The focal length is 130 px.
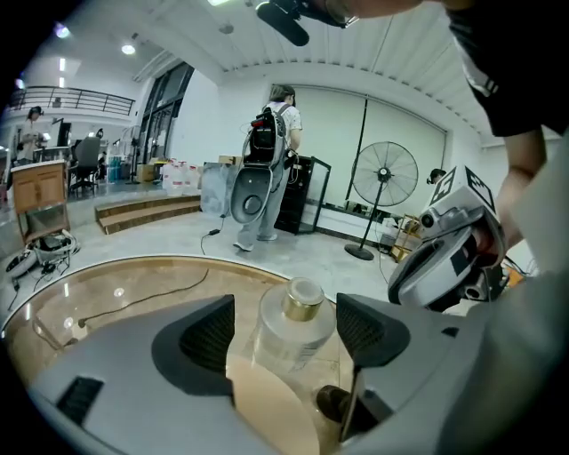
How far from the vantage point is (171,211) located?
60.84 inches

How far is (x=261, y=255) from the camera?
1.199 metres

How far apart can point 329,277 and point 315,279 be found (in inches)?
5.65

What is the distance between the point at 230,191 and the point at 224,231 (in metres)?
0.743

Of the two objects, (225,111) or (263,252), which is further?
(225,111)

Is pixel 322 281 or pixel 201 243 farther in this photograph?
pixel 201 243

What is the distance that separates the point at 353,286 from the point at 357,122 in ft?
8.257

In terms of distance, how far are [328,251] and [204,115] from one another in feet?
11.938

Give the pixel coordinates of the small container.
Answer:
(292, 324)

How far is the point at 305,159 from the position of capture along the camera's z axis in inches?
64.15

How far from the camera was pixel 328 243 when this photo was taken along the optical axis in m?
1.819

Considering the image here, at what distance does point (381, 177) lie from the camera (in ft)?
4.444

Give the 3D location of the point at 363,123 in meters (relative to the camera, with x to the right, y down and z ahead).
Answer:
(1.317, -1.796, 1.761)

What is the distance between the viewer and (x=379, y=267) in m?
1.380

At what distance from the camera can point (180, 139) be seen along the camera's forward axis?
2.457 m

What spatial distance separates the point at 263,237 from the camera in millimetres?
1509

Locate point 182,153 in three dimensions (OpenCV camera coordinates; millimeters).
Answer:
(-2464, -1806, 2525)

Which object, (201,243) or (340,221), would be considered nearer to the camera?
(201,243)
